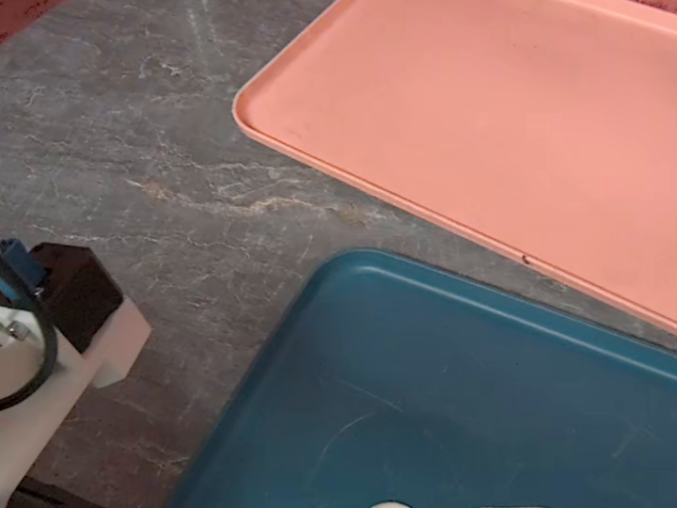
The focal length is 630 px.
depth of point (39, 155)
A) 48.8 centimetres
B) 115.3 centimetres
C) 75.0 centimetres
A) 48.8 centimetres
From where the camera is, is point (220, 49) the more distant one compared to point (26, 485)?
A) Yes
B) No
A) Yes
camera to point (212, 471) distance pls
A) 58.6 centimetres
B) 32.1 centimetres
B) 32.1 centimetres
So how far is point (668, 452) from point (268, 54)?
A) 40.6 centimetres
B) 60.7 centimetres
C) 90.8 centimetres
A) 40.6 centimetres
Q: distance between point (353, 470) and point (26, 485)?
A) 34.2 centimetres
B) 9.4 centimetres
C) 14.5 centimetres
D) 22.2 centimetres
C) 14.5 centimetres
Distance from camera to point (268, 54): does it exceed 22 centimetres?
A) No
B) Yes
B) Yes
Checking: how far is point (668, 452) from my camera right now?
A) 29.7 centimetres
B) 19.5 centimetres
A) 29.7 centimetres
